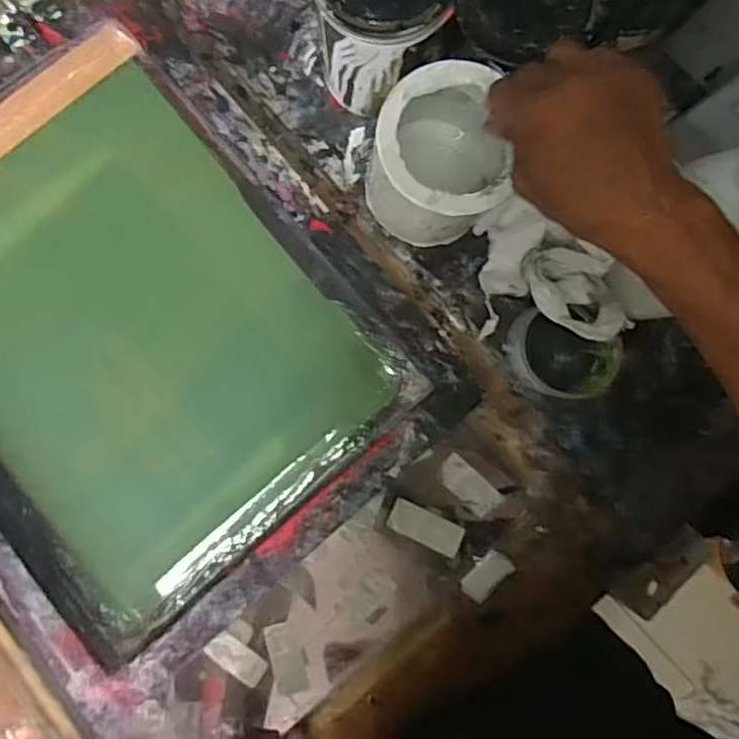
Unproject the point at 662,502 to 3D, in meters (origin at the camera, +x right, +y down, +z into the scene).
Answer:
(0.249, 0.106, 0.591)

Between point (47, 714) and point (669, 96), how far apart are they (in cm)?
76.2

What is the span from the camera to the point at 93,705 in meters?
0.540

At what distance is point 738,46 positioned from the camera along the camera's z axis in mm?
505

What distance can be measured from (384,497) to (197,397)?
18.8 centimetres

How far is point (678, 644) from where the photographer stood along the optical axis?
4.573 feet

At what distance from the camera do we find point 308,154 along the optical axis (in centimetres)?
56.8

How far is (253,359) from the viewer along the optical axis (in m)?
0.592

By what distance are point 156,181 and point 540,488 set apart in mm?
440

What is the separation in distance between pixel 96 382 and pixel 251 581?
0.717ft

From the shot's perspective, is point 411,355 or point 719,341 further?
point 411,355

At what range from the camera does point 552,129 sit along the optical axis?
33.5 cm

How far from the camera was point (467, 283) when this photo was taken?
0.577m

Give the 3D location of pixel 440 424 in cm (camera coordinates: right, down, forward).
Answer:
(5.7, 4.0, 54.6)

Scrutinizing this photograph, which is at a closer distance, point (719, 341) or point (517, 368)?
point (719, 341)

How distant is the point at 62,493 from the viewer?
0.573 metres

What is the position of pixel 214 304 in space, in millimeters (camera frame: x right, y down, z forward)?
(-144, -64, 583)

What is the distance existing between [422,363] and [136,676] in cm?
33.5

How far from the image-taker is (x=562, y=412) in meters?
0.584

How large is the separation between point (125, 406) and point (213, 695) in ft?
1.676
